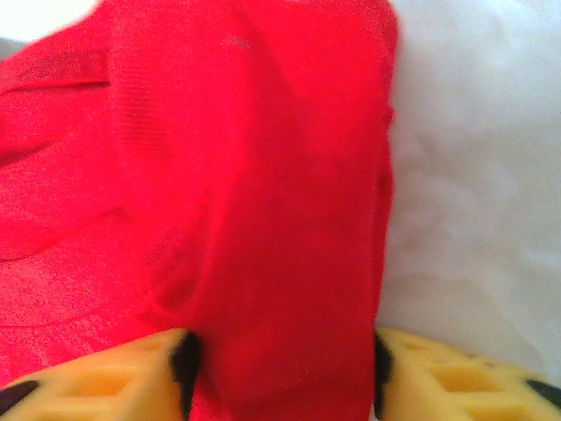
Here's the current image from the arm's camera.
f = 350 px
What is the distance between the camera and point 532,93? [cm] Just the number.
6.8
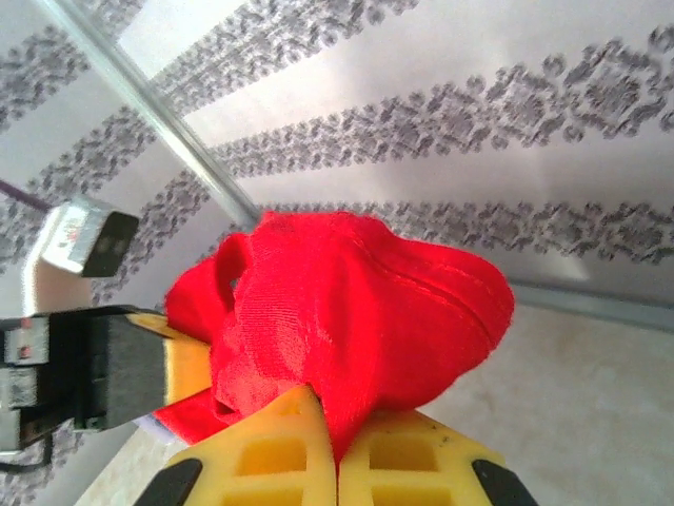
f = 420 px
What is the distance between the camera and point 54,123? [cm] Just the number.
60.6
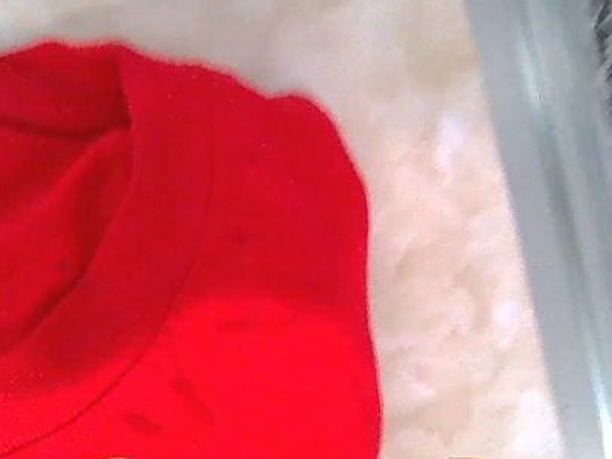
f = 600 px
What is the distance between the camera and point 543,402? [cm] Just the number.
19.4
